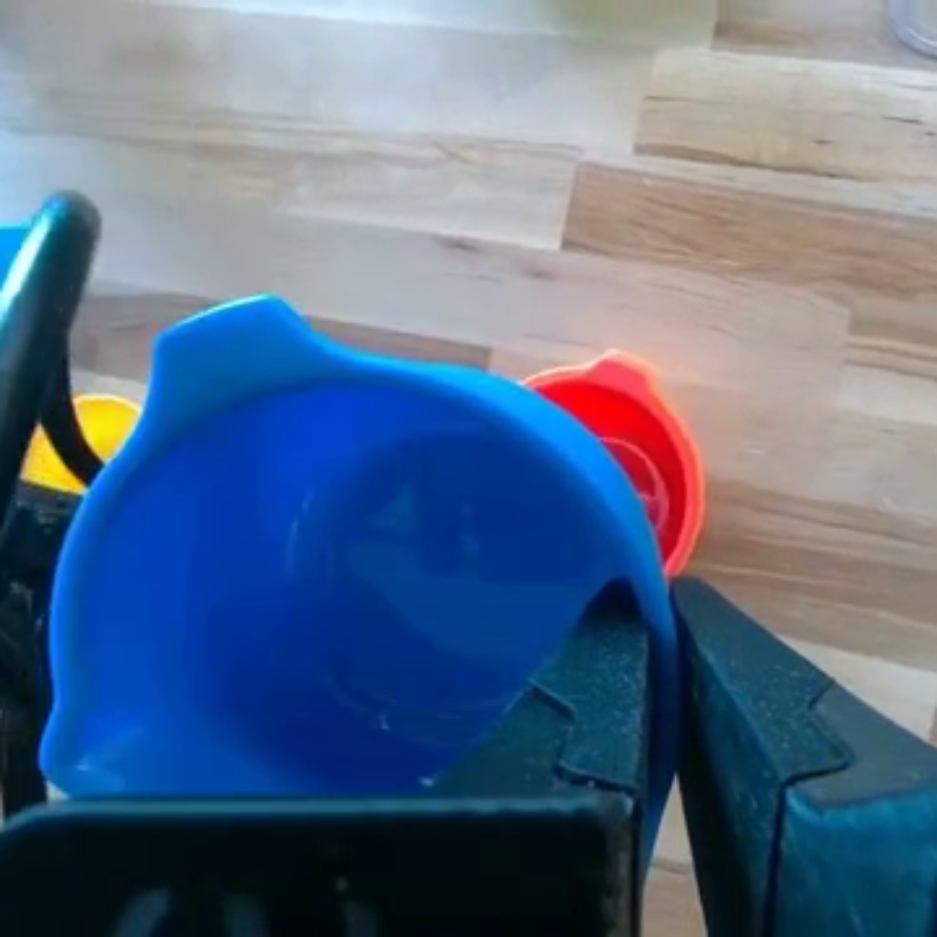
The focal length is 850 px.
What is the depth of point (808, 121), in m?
0.330
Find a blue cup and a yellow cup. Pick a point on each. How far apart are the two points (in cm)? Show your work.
Blue cup: pixel (357, 529), depth ≈ 13.0 cm
Yellow cup: pixel (108, 415), depth ≈ 35.4 cm
Offset across the image ≈ 16.7 cm
Depth offset = 35.4 - 13.0 = 22.4 cm
Distance = √(offset across the image² + depth offset²) = √(16.7² + 22.4²) = 27.9 cm
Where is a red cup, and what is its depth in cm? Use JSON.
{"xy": [605, 391], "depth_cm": 30.4}
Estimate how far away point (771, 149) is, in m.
0.332
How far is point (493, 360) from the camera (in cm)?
35.1
